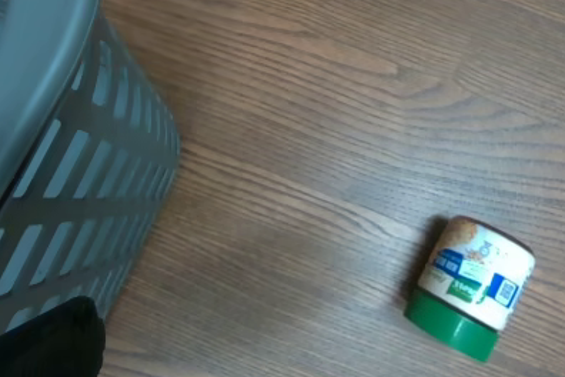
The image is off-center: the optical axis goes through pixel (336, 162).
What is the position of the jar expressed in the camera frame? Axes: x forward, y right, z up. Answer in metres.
[0.309, 0.095, -0.072]

